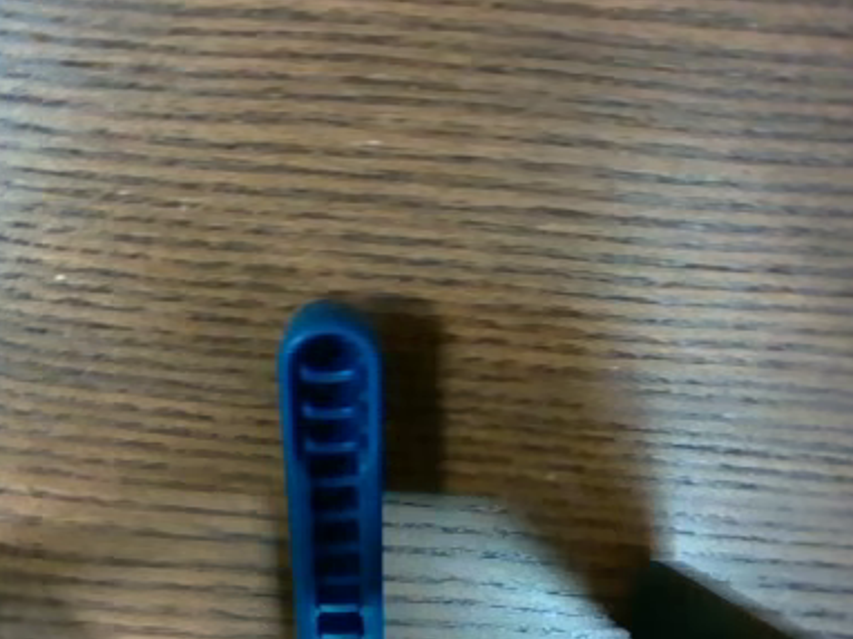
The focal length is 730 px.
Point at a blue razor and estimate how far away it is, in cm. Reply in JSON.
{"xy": [333, 450], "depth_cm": 7.7}
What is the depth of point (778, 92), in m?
0.075
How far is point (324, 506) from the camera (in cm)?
8.1
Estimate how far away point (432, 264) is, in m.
0.082
